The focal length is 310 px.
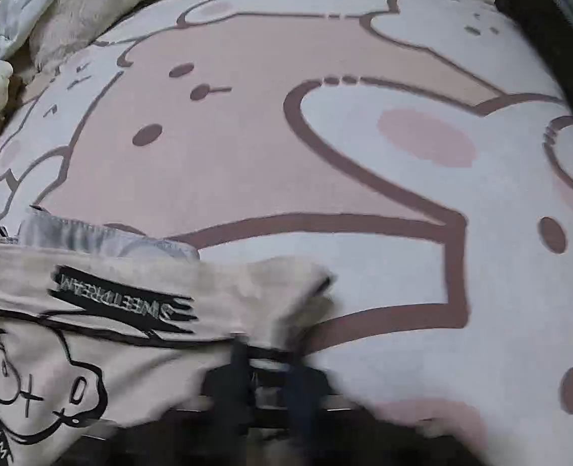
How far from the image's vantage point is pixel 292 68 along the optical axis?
0.213 meters

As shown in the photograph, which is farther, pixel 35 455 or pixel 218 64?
pixel 218 64

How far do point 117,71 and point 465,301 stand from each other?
37.0cm

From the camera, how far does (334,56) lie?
215mm

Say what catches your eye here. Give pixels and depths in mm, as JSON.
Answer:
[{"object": "grey cloth", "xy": [102, 235], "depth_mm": 142}, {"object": "pink cartoon bedsheet", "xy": [262, 144], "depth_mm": 176}]

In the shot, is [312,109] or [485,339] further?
[312,109]

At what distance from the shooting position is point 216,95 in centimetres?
20.8

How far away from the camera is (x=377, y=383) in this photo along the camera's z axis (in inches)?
4.23

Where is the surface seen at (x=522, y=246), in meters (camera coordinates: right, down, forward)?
(0.121, 0.003, 0.125)

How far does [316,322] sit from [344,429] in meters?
0.056

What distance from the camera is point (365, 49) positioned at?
0.712 ft

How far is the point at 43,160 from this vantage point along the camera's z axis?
225 mm

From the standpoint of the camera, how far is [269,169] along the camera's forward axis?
166 mm

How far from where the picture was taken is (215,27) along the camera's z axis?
27.7 cm

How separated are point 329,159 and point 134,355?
5.47 inches

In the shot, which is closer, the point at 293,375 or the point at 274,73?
the point at 293,375

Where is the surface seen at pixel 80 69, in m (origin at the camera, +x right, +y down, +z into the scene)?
(-0.279, -0.239, 0.319)
